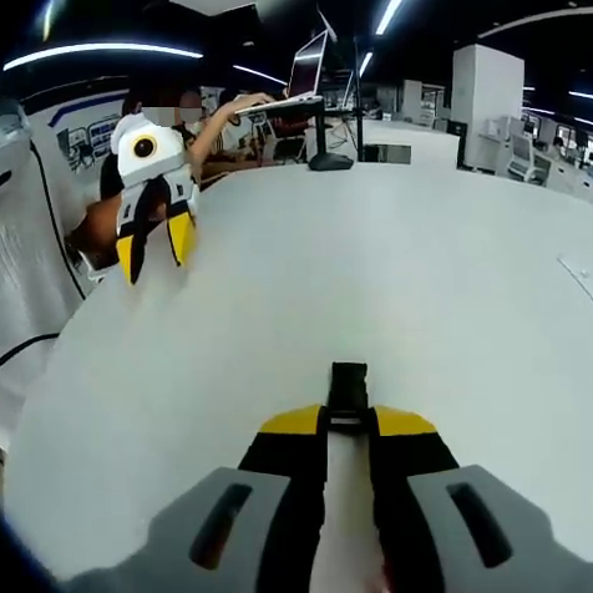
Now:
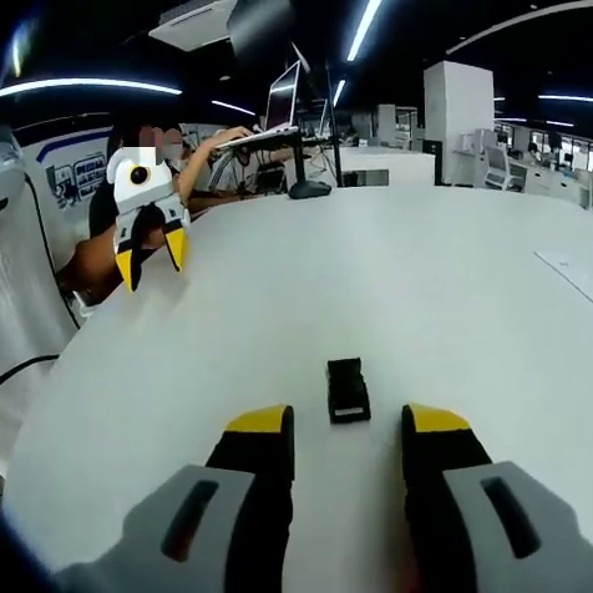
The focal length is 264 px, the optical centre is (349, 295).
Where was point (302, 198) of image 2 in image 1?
[321, 171]
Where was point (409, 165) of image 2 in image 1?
[432, 144]
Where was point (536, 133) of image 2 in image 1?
[562, 128]
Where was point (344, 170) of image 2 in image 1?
[366, 142]
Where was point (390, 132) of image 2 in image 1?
[415, 109]
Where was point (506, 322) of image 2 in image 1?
[519, 336]
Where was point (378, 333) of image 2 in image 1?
[388, 335]
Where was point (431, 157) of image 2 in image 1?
[455, 138]
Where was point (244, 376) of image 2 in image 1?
[248, 371]
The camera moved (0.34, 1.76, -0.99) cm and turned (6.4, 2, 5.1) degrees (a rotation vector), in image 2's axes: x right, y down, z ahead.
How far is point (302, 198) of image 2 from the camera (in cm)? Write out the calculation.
In image 1: (321, 171)
Lens distortion: too large to triangulate
Depth ≈ 55.5 cm
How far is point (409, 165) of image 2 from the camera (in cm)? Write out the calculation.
In image 1: (432, 144)
Lens distortion: too large to triangulate
Depth ≈ 186.4 cm
